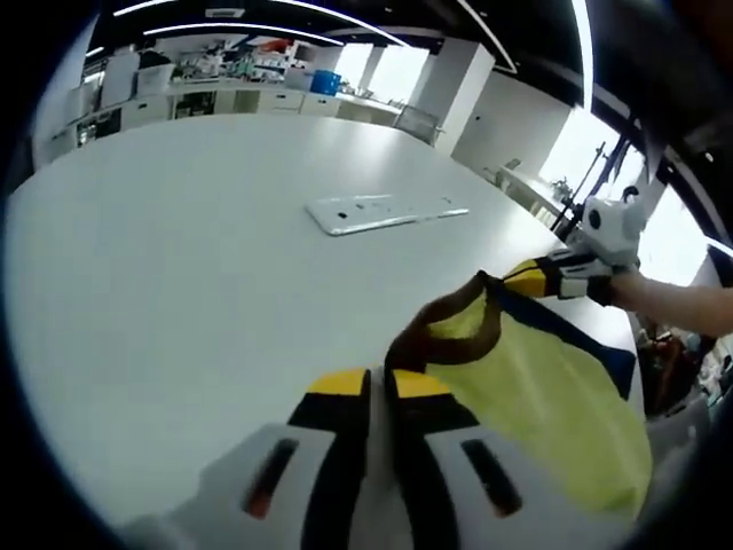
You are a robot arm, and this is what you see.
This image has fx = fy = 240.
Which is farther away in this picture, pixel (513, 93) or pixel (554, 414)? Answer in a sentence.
The more distant is pixel (513, 93).
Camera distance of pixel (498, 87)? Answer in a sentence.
Its depth is about 3.53 m.
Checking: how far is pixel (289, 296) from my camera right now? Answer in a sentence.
I'd say 0.16 m.
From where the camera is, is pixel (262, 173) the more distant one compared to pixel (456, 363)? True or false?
True
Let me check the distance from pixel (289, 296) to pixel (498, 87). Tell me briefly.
Roughly 5.73 m in a straight line.
